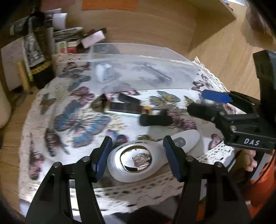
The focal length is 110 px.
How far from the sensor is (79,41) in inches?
9.45

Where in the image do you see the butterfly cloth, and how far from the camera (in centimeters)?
(72, 121), 14.6 centimeters

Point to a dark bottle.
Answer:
[37, 51]

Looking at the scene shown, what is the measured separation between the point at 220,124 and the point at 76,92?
242 millimetres

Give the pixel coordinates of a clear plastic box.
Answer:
(138, 72)

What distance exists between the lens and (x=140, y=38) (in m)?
0.362

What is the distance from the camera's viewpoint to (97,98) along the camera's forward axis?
0.532 ft

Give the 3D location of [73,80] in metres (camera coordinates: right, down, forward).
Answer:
(-0.153, -0.074, 0.212)

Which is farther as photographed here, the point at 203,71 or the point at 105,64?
the point at 203,71

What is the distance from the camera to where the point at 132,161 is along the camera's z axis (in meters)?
0.087

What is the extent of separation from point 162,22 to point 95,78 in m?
0.395

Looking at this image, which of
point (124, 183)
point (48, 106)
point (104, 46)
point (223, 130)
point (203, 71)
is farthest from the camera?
point (203, 71)

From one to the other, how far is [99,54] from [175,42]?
36.8 centimetres

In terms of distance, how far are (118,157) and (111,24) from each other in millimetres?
423

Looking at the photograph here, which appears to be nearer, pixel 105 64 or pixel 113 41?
pixel 105 64

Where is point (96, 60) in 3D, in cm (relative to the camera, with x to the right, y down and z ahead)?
(-6.5, -8.0, 14.4)

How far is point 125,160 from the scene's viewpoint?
8.6cm

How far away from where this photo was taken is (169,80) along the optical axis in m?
0.233

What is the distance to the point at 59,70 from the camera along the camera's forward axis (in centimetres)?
23.7

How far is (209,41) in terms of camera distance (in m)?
0.311
